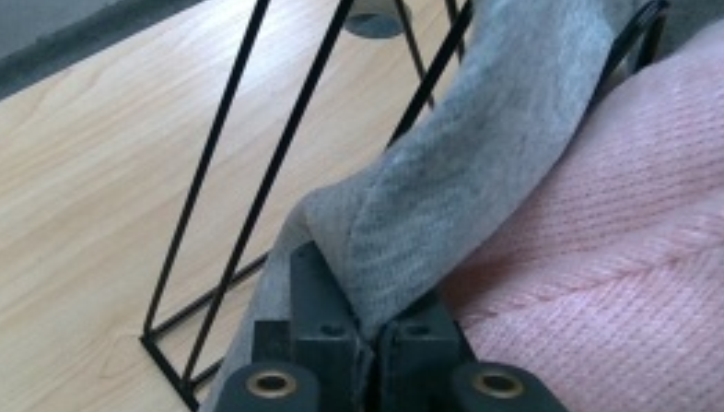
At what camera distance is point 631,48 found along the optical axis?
0.349 feet

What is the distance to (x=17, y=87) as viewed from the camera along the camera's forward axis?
1.150 metres

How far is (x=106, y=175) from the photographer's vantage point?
1.006 feet

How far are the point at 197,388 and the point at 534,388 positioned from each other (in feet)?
0.661

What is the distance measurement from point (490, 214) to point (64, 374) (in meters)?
0.220

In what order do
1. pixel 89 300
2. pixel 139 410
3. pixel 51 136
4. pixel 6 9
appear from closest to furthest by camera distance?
pixel 139 410, pixel 89 300, pixel 51 136, pixel 6 9

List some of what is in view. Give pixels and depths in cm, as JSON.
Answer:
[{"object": "pink cloth", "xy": [697, 266], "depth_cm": 9.7}, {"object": "grey cloth", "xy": [531, 89], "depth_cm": 8.9}]

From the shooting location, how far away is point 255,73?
36.3 centimetres

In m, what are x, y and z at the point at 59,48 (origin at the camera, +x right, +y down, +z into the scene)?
(-0.641, -0.335, 1.227)

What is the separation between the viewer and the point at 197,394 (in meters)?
0.242

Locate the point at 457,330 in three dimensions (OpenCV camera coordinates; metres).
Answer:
(0.013, 0.018, 0.087)

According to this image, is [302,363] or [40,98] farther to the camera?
[40,98]

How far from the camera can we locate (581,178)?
93 mm

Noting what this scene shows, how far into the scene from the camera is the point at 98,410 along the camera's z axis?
0.763ft

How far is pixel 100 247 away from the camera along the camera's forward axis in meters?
0.280

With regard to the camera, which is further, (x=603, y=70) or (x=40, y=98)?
(x=40, y=98)

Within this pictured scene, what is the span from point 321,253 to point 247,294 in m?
0.169

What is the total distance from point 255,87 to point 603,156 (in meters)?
0.285
